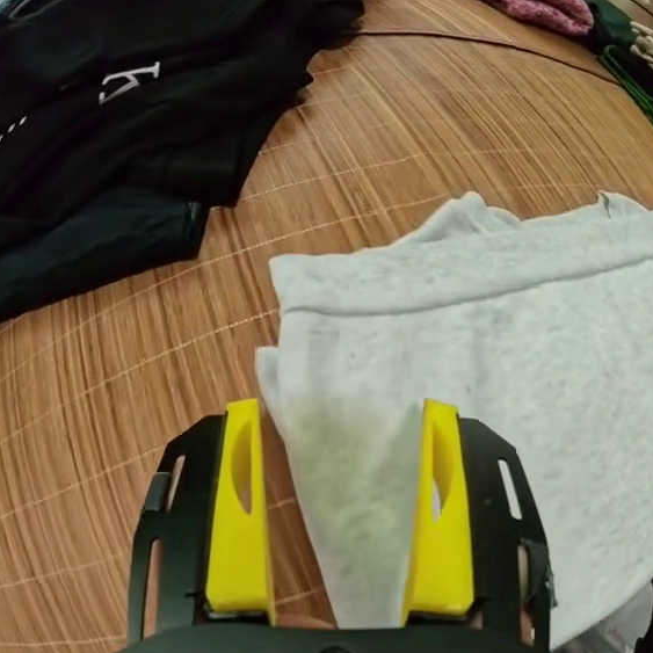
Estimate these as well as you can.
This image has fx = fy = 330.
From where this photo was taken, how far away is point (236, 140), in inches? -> Around 14.8 inches.
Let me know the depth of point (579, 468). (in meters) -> Its depth is about 0.243 meters.
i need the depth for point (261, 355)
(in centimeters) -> Maybe 27.8 centimeters.
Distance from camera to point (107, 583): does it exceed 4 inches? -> Yes.
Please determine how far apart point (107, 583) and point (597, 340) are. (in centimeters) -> roughly 60.2 centimeters
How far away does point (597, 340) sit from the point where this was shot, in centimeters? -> The depth is 29.1 centimeters.
